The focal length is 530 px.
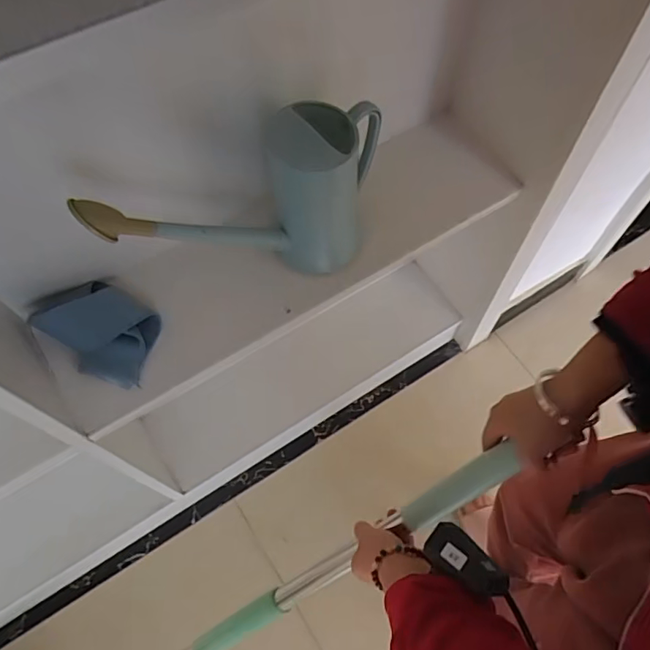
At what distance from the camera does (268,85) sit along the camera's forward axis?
2.430ft

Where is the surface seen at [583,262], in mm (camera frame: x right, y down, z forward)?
(722, -173, 1451)

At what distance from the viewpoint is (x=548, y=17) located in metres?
0.652

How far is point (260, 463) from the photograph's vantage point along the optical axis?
1.290 m

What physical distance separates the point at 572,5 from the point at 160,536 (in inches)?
48.54

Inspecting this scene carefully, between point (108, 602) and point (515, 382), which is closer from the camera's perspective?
point (108, 602)

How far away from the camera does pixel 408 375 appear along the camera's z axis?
1399 mm

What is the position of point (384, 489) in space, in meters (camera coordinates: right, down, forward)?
(0.150, 0.413, 1.289)

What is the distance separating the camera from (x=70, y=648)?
1072 millimetres

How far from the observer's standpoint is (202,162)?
78.4 cm

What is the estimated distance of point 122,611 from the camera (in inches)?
44.02

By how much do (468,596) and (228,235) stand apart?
504 mm

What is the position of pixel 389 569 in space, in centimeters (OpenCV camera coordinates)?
(5.9, 22.1, 45.9)

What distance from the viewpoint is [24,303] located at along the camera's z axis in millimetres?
749

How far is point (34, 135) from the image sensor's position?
2.030ft

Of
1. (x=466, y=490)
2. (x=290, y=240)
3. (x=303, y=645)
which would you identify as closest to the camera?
(x=466, y=490)

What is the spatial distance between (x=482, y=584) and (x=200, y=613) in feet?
3.157

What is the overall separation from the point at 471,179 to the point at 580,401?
1.987 ft

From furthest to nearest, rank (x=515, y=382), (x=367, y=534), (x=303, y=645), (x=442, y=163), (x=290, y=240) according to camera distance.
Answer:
(x=515, y=382), (x=303, y=645), (x=442, y=163), (x=290, y=240), (x=367, y=534)

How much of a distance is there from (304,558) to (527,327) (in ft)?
2.819

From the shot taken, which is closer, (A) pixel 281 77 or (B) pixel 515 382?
(A) pixel 281 77

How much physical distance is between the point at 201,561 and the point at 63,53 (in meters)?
1.127

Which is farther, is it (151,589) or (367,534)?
(151,589)
